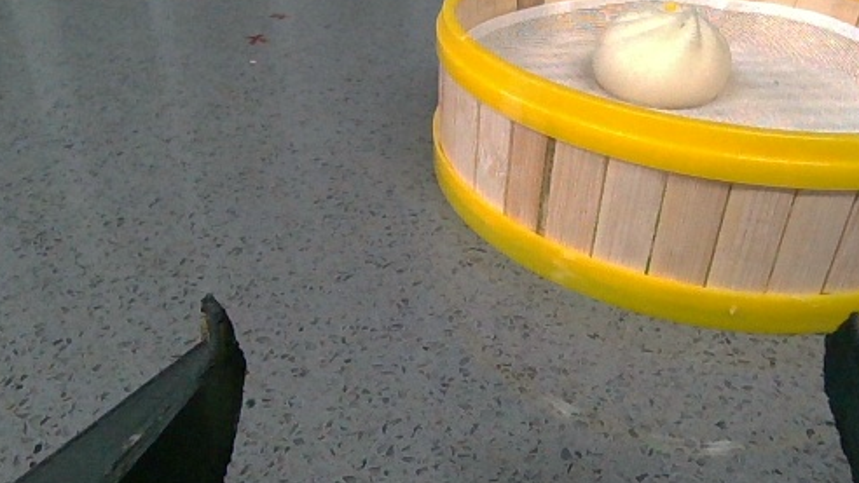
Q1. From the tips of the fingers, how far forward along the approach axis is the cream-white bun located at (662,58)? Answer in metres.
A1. 0.193

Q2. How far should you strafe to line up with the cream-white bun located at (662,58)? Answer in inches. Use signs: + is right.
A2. 2.8

